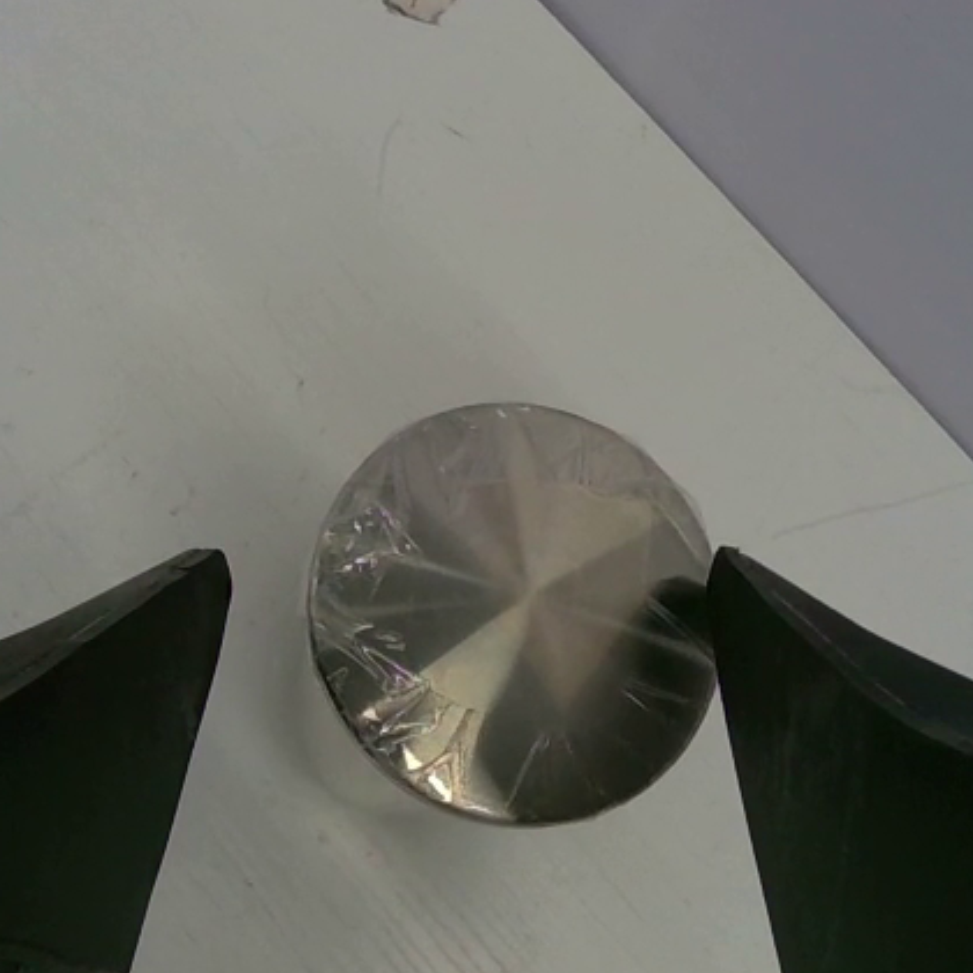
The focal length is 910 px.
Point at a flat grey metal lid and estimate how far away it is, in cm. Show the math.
Location: (515, 612)
Edges: (501, 403), (517, 824)
Size in the image = sqrt((517 - 501)^2 + (824 - 403)^2) = 421 px
Real size: about 6.6 cm
Distance from the camera = focal length * real size / size in the image = 910 * 6.6 / 421 = 14.3 cm
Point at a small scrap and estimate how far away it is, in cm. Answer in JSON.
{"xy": [420, 1], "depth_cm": 38.8}
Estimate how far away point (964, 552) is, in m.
0.353
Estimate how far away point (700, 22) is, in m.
0.353
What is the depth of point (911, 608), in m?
0.339
